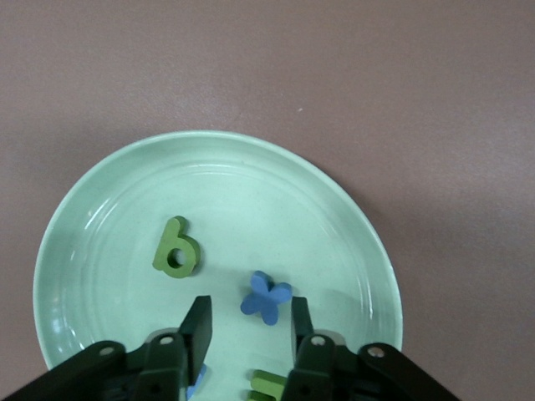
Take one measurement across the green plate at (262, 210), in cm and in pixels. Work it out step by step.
True span ≈ 18.8 cm
Opposite edges: (35, 273), (387, 257)
Span in the image = sqrt((387 - 35)^2 + (273 - 257)^2) = 352 px
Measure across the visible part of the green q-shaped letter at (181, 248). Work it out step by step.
True span ≈ 2.4 cm
Opposite edges: (160, 240), (199, 255)
Span in the image = sqrt((199 - 160)^2 + (255 - 240)^2) = 42 px
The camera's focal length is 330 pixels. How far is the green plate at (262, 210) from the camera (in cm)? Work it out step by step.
Depth = focal length * true span / span in the image = 330 * 18.8 / 352 = 17.6 cm
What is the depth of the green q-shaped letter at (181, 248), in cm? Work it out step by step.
Depth = focal length * true span / span in the image = 330 * 2.4 / 42 = 18.9 cm
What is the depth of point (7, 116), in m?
0.203
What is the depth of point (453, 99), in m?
0.166
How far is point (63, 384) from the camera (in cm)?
9.2
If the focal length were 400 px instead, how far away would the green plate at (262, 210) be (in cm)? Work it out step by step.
Depth = focal length * true span / span in the image = 400 * 18.8 / 352 = 21.4 cm
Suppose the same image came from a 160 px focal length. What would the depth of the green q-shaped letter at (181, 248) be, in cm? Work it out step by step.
Depth = focal length * true span / span in the image = 160 * 2.4 / 42 = 9.1 cm
